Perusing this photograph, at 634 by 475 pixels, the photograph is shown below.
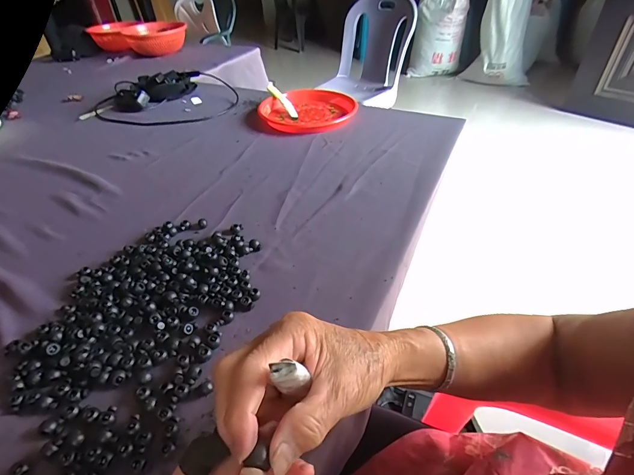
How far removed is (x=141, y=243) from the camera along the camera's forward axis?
526mm

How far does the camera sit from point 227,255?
0.496 meters

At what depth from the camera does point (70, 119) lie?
0.921m

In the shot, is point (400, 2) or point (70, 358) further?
point (400, 2)

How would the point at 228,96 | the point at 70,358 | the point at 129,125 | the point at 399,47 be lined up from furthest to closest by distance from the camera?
the point at 399,47, the point at 228,96, the point at 129,125, the point at 70,358

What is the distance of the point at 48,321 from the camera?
41.9 centimetres

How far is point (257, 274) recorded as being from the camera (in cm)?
47.8

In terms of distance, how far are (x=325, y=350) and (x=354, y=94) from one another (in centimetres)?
153.2

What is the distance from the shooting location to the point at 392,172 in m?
0.686

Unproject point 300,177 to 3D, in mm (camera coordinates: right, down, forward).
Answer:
(-31, -112, 653)

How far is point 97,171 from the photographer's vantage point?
2.226 feet

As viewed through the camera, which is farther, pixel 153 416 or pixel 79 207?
pixel 79 207

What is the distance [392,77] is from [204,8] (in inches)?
33.22

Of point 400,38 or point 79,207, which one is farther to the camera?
point 400,38

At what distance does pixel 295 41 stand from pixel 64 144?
2140mm

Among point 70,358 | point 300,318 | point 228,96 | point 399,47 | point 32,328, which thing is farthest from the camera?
point 399,47

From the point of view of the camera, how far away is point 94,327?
398 millimetres

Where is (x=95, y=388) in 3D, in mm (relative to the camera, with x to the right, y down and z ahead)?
(-223, 152, 356)

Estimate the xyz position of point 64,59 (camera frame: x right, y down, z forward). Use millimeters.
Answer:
(-924, -653, 1296)

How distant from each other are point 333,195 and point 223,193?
192 mm

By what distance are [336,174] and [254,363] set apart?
20.62 inches

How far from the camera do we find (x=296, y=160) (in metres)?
0.689

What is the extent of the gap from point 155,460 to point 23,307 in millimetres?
283
